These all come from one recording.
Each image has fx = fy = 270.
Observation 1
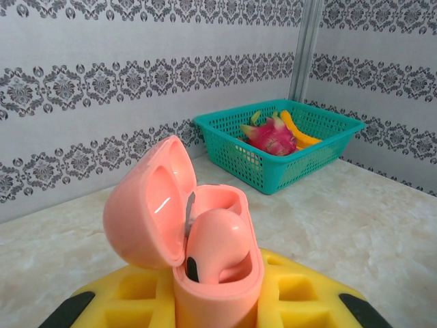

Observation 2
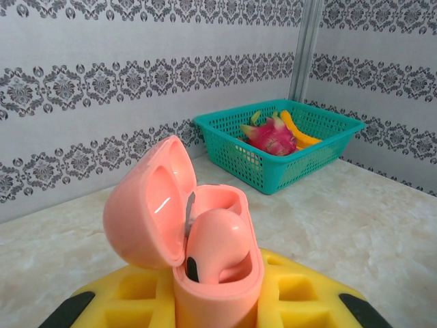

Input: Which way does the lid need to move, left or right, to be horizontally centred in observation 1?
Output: right
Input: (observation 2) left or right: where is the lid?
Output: left
